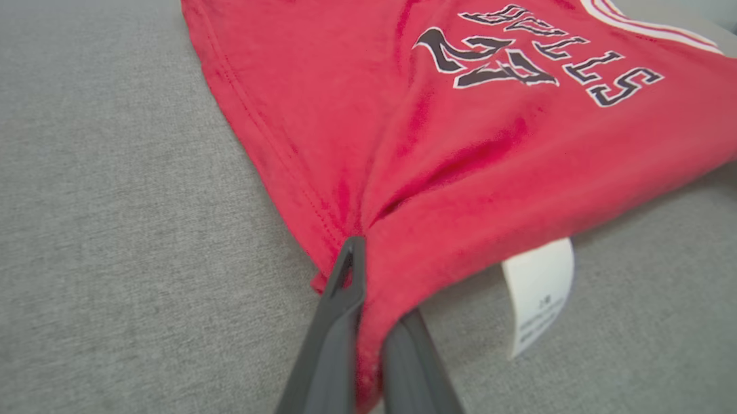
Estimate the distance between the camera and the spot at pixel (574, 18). Around 12.4 in.
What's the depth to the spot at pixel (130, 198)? Around 5.9 in.
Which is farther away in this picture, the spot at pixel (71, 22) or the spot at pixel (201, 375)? The spot at pixel (71, 22).
